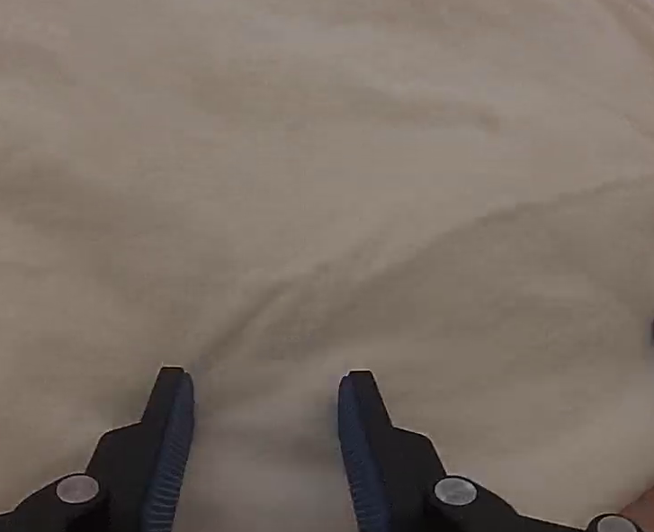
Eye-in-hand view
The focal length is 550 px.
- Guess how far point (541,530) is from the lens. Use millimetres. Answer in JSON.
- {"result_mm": 75}
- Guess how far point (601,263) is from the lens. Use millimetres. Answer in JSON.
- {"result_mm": 162}
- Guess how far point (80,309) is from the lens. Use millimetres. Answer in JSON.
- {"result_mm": 118}
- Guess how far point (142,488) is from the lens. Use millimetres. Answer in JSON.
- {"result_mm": 76}
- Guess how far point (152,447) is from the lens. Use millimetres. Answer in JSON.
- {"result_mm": 86}
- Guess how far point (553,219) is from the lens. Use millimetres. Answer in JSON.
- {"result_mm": 164}
